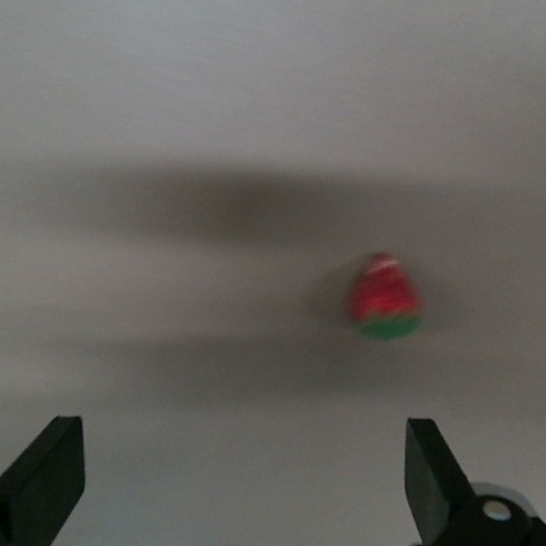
Input: The strawberry closer than 0.08 m to the fingertips? Return a boolean.
Output: false
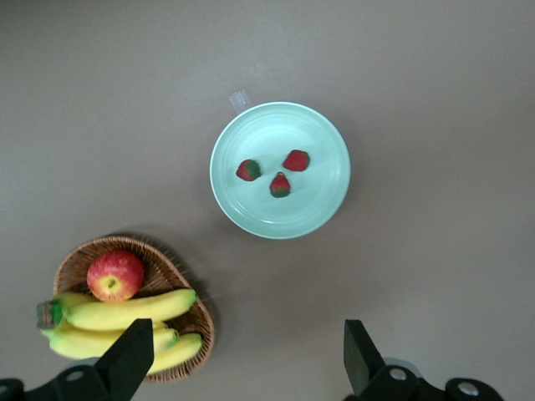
Input: The strawberry at (279, 187) closer than 0.6 m to the fingertips? Return a boolean.
Output: true
